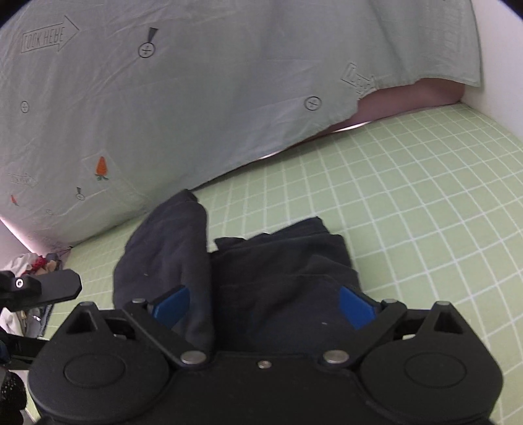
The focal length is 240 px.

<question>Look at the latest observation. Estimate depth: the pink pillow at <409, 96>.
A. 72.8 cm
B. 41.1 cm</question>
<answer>B</answer>
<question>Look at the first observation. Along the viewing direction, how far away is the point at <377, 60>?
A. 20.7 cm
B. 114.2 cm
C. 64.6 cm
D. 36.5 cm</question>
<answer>D</answer>
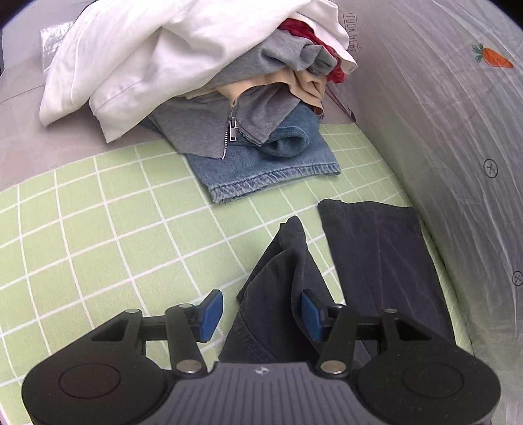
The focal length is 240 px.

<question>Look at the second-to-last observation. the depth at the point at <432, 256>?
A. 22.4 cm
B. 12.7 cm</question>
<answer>A</answer>
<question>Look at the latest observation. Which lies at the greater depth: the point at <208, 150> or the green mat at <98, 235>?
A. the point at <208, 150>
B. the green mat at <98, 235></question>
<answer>A</answer>
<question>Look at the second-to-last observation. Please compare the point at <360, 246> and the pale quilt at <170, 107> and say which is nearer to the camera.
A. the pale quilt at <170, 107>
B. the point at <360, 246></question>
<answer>B</answer>
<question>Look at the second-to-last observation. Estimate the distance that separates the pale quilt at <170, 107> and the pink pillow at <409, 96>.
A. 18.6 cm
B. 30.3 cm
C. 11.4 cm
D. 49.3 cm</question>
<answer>D</answer>
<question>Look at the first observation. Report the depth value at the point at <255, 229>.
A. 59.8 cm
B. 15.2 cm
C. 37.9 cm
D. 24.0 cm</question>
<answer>C</answer>
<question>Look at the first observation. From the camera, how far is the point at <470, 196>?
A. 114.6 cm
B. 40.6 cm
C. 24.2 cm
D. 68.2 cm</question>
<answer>C</answer>
